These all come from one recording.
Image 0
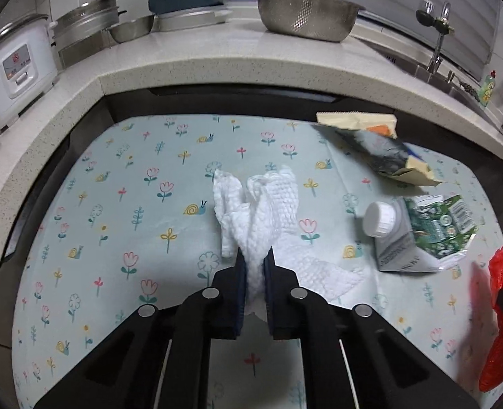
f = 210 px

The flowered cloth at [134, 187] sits 194 millimeters from the camera.
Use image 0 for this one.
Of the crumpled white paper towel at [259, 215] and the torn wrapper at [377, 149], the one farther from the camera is the torn wrapper.
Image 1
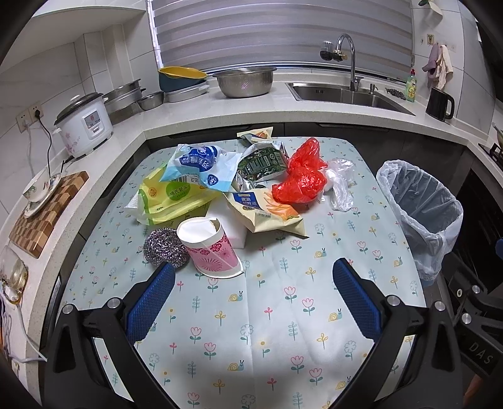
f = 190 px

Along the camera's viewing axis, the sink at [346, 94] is 864 millimeters out.
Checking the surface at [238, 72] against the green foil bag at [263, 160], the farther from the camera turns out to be the surface at [238, 72].
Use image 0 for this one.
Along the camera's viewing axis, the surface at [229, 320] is 68 millimeters out.
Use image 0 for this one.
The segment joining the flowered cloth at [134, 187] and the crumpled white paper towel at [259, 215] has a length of 141 millimeters.
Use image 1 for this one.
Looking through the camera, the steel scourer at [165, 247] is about 264 millimeters away.
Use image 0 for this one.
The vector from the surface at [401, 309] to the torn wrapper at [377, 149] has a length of 154 millimeters.
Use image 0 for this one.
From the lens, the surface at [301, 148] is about 223 millimeters away.
